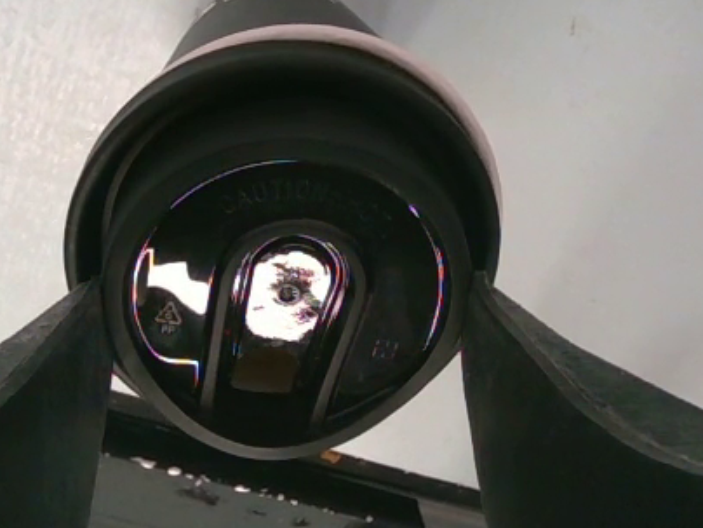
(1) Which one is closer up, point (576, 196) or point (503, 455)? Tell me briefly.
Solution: Point (503, 455), I think.
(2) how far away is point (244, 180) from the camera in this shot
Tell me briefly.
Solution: About 0.131 metres.
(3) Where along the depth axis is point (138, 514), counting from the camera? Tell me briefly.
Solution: Estimated at 0.357 metres.
